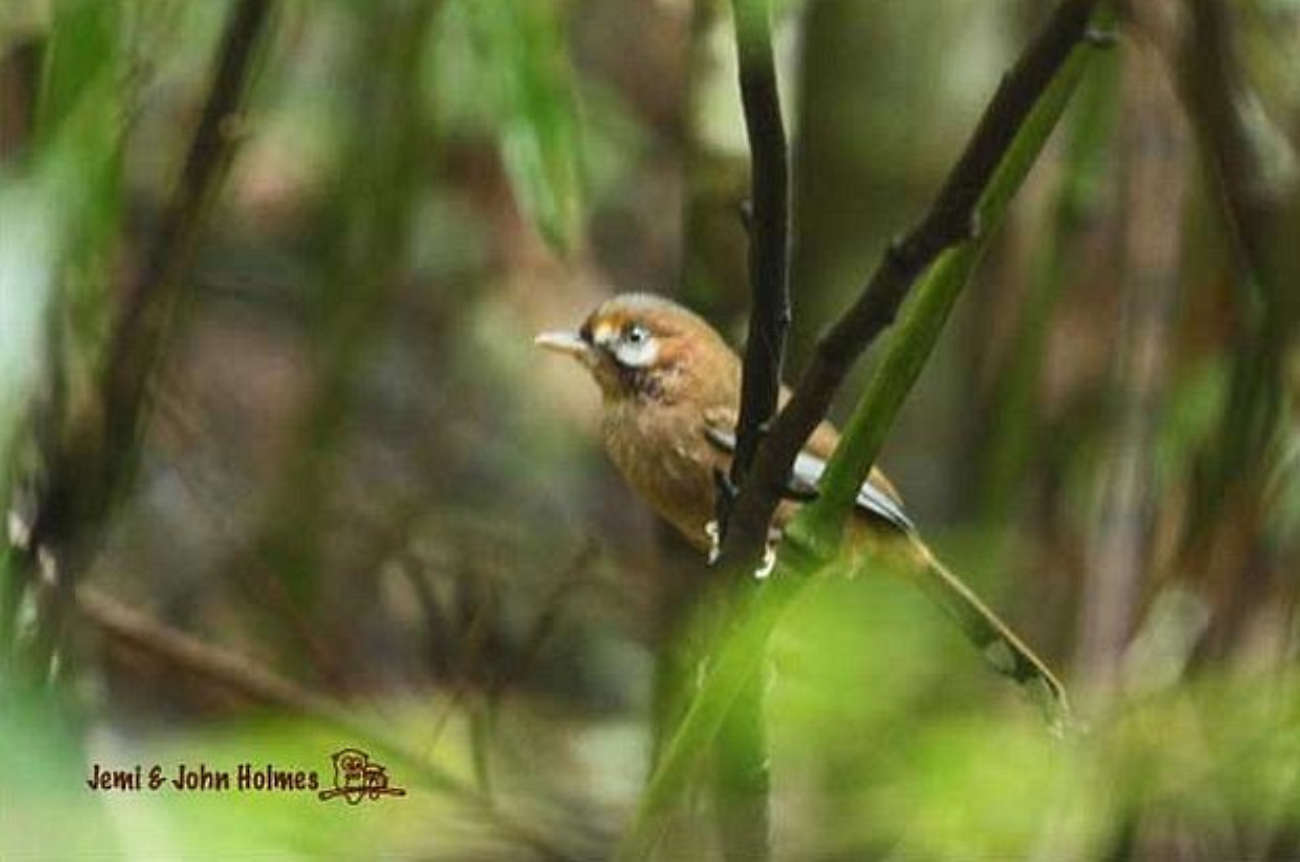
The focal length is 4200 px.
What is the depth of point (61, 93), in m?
1.064
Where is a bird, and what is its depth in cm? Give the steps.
Pixel: (699, 445)
Endpoints: (544, 332), (1068, 701)
Size in pixels = sqrt((1068 - 544)**2 + (701 - 332)**2) = 641 px
Real size ~ 20.5 cm
Depth = focal length * real size / size in pixels = 4200 * 20.5 / 641 = 134.3 cm
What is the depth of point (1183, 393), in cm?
139.1
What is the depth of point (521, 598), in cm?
175.2
